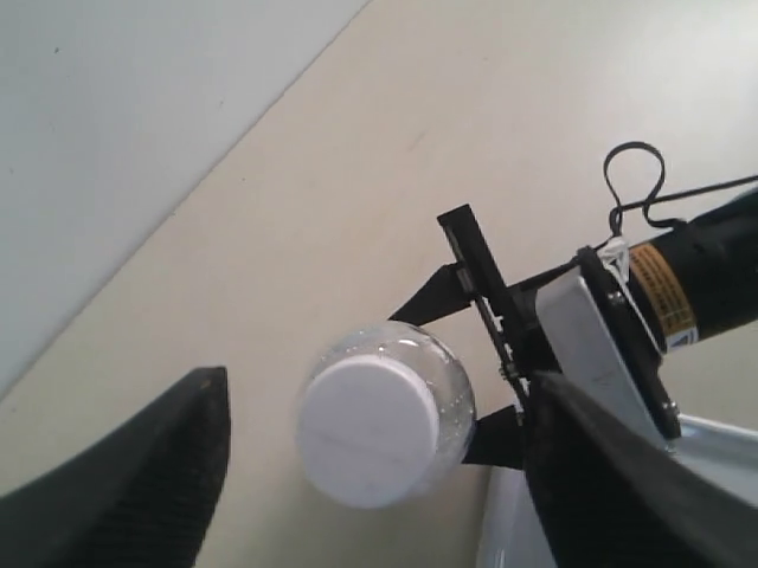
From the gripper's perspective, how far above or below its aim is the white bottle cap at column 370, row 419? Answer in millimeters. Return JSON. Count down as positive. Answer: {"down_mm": 21}
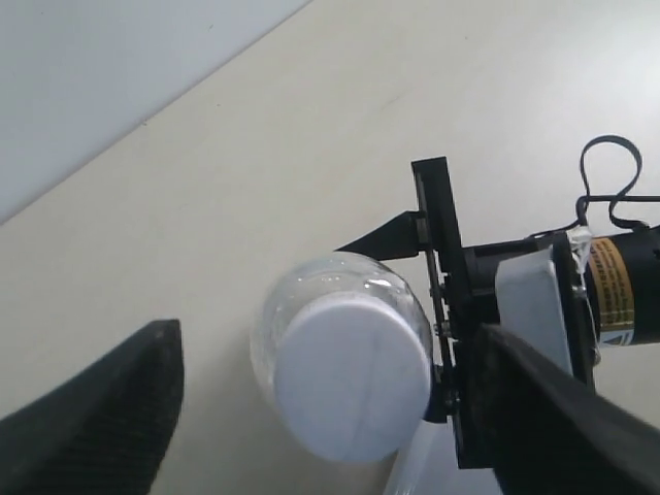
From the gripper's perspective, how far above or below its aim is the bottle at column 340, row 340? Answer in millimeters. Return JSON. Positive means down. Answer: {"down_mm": -6}
